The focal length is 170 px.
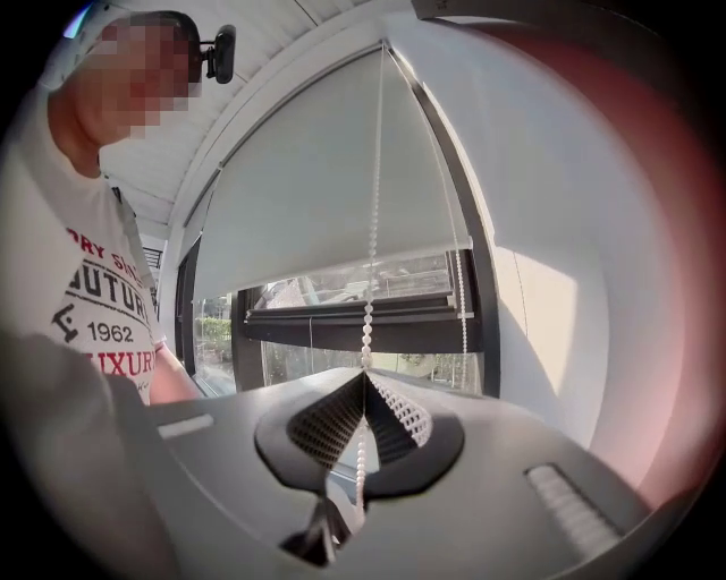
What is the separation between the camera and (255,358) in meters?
0.68

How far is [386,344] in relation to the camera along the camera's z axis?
0.40 metres

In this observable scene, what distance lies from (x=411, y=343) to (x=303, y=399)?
0.35 m

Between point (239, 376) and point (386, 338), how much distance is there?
28.14 inches

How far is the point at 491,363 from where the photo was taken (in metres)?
0.27

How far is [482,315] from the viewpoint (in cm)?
28.6

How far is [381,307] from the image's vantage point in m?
0.41

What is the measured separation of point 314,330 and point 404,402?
47.5 centimetres

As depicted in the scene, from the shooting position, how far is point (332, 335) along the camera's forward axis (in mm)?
470

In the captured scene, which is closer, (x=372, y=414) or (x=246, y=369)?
(x=372, y=414)

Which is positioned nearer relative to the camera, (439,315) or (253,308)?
(439,315)

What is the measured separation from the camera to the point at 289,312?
1.816 ft

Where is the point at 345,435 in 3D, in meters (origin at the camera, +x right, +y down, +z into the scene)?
(-0.013, 0.085, 0.080)

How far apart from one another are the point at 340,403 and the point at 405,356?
371mm

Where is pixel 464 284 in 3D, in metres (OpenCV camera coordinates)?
(0.198, -0.004, 0.327)

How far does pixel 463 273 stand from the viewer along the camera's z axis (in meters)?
0.33

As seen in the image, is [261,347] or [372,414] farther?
[261,347]
